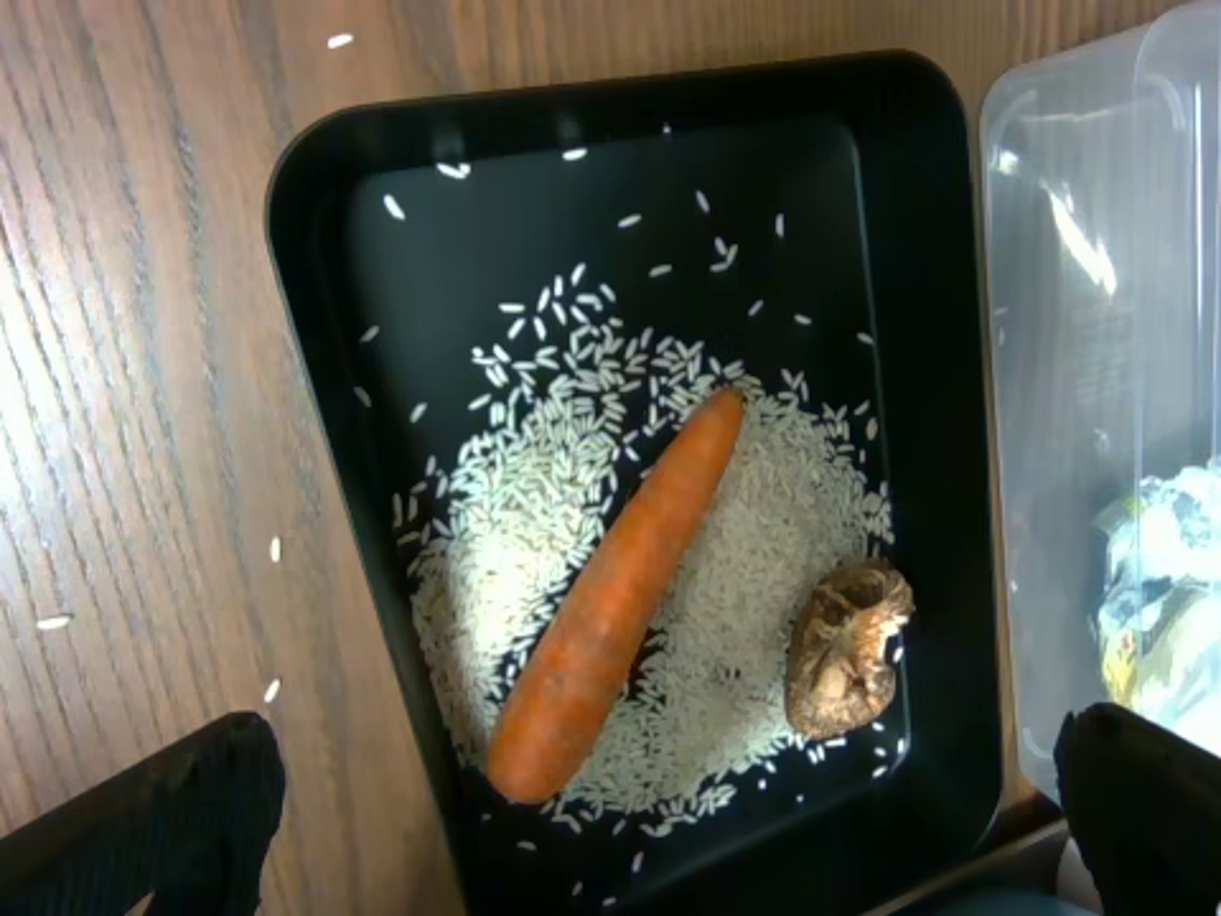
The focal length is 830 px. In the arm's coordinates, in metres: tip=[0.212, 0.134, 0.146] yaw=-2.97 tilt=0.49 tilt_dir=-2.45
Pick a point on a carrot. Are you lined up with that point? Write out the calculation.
Carrot: pixel (568, 688)
Spot straight below the gripper: (437, 471)
Error right in the image ≈ 0.029 m
Error up in the image ≈ -0.060 m
Image right, in the arm's axes = (cos(yaw), sin(yaw)) = (cos(-2.97), sin(-2.97)) = (-0.985, -0.171)
Image up, in the arm's axes = (-sin(yaw), cos(yaw)) = (0.171, -0.985)
Move = error right × image right + error up × image up = 0.029 × (-0.985, -0.171) + (-0.060) × (0.171, -0.985) = (-0.039, 0.054) m
Goal = tip + move = (0.212, 0.134) + (-0.039, 0.054) = (0.173, 0.188) m
Length of the move = √((-0.039)² + 0.054²) = 0.067 m
Lined up (within 0.02 m)? 0.067 ≥ 0.02, so no
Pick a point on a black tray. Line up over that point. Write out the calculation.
Black tray: pixel (822, 141)
Spot straight below the gripper: (437, 471)
Error right in the image ≈ 0.122 m
Error up in the image ≈ 0.096 m
Image right, in the arm's axes = (cos(yaw), sin(yaw)) = (cos(-2.97), sin(-2.97)) = (-0.985, -0.171)
Image up, in the arm's axes = (-sin(yaw), cos(yaw)) = (0.171, -0.985)
Move = error right × image right + error up × image up = 0.122 × (-0.985, -0.171) + 0.096 × (0.171, -0.985) = (-0.104, -0.115) m
Goal = tip + move = (0.212, 0.134) + (-0.104, -0.115) = (0.108, 0.019) m
Length of the move = √((-0.104)² + (-0.115)²) = 0.155 m
Lined up before moving (within 0.02 m)? 0.155 ≥ 0.02, so no
